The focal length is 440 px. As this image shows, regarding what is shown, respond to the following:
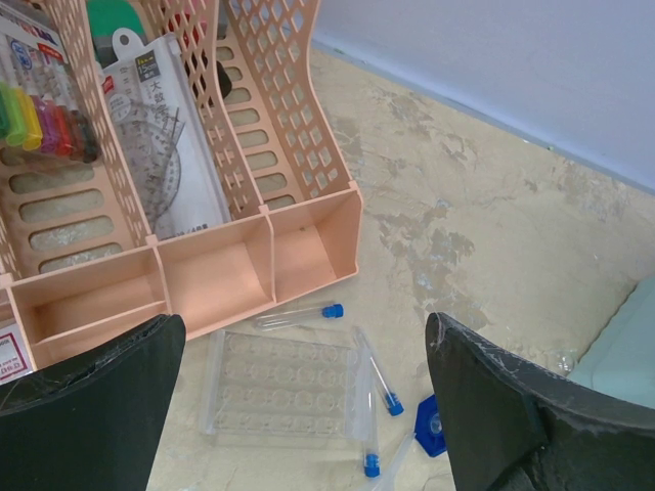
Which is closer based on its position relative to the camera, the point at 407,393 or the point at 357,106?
the point at 407,393

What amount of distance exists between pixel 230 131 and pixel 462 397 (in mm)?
269

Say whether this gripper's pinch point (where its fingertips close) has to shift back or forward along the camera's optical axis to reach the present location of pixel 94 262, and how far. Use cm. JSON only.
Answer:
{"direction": "forward", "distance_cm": 11.4}

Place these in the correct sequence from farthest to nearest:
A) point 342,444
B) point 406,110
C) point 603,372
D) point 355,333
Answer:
point 406,110, point 603,372, point 355,333, point 342,444

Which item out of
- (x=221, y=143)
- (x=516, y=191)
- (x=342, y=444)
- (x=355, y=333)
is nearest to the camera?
(x=221, y=143)

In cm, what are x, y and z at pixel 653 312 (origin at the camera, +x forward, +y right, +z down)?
(49.8, 37.3, 7.6)

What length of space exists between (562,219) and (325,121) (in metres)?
0.400

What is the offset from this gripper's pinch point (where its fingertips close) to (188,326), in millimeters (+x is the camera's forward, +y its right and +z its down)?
(180, -96, 35)

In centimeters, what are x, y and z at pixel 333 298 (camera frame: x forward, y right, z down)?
(41.7, 0.5, 5.0)

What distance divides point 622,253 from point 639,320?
6.21 inches

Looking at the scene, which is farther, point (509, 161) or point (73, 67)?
point (509, 161)

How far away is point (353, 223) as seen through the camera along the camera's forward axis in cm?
36.9

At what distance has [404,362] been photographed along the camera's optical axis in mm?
429

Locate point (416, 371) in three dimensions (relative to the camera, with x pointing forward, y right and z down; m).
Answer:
(0.431, 0.087, 0.124)

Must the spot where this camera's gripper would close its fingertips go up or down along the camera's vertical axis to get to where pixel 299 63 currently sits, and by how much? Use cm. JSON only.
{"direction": "up", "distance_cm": 17.7}

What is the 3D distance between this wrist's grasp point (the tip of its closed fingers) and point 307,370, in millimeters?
253

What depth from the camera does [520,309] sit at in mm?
514

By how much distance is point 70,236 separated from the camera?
33.7 cm

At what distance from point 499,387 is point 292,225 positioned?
308mm

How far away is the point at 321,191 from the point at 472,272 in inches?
8.40

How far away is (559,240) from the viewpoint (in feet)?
1.891

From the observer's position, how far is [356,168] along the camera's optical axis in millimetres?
473

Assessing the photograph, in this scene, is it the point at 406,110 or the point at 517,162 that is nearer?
the point at 406,110

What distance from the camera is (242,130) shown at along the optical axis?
423mm

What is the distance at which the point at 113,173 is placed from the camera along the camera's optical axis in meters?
0.335

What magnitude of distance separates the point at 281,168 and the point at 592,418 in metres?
0.387

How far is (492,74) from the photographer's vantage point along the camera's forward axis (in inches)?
21.22
